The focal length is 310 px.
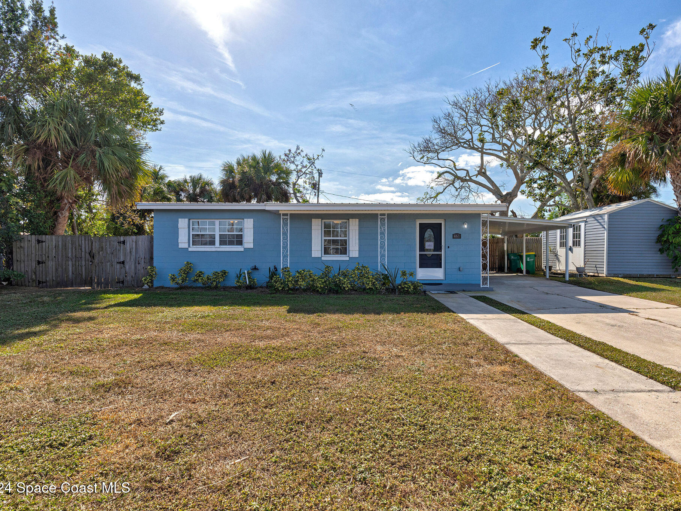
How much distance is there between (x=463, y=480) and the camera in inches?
75.8

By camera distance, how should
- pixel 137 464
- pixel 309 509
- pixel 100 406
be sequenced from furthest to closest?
pixel 100 406, pixel 137 464, pixel 309 509

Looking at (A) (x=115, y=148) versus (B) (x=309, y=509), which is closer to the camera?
(B) (x=309, y=509)

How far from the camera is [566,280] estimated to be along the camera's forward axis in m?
11.8

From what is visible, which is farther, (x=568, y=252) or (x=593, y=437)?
(x=568, y=252)

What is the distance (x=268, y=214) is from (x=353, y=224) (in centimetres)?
282

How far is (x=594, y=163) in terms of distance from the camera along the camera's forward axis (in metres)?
17.5

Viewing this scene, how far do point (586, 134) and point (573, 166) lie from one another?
1.76 m

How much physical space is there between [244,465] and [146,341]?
3525mm

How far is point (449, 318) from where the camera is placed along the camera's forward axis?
608 centimetres

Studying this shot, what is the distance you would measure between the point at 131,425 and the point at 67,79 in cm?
1768

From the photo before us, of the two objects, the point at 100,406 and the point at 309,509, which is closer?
the point at 309,509

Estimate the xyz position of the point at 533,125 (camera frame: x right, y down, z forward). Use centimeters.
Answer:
(1234, -832, 1969)

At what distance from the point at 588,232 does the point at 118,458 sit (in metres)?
17.2

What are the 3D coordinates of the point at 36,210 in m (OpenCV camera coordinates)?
(-10.16, -1.49, 10.91)

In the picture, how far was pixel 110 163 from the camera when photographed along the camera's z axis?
10.3 metres

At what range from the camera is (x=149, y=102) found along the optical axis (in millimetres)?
19053

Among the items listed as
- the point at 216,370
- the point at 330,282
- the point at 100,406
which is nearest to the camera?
the point at 100,406

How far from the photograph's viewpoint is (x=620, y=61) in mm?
16401

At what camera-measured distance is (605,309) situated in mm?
6985

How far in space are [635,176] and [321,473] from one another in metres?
15.1

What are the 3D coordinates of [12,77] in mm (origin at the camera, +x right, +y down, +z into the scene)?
(-12009, -6536, 11988)

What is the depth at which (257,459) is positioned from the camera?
2.14m
